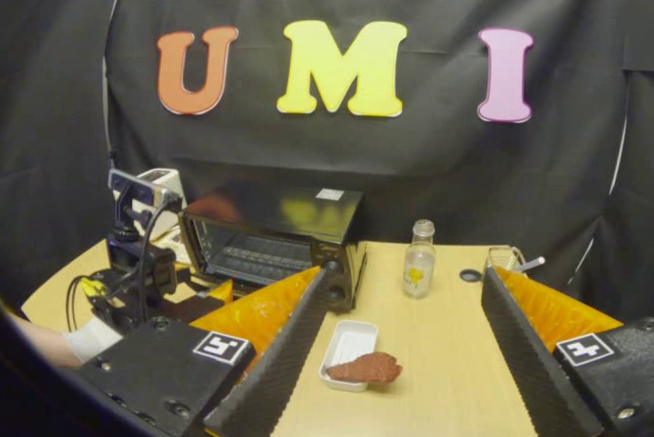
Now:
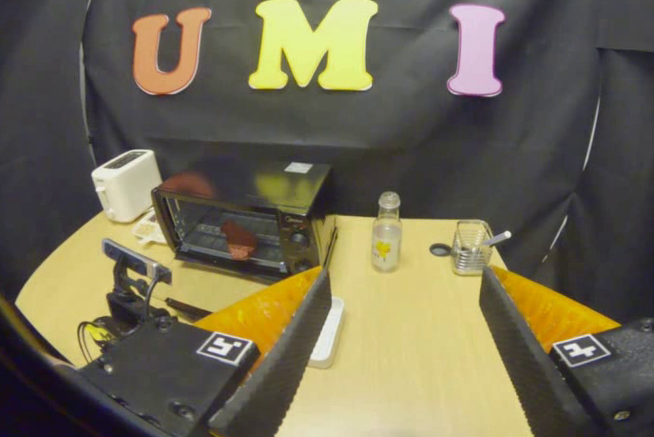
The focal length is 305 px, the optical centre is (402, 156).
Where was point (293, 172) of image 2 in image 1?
[324, 199]
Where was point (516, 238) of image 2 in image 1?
[546, 263]
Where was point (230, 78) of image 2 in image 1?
[258, 100]
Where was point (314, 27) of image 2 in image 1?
[343, 50]
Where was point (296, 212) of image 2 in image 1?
[330, 240]
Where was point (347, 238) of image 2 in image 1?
[377, 264]
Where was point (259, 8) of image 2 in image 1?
[287, 29]
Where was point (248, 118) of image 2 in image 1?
[276, 142]
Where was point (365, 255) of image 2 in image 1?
[396, 281]
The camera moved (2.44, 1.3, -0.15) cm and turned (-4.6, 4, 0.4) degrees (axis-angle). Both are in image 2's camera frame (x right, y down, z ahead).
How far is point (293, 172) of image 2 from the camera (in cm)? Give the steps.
Match in image 1: (324, 199)
Lens distortion: too large to triangulate
Depth ≈ 58.5 cm
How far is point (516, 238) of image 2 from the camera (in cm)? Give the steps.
Match in image 1: (546, 263)
Lens distortion: too large to triangulate
Depth ≈ 96.9 cm
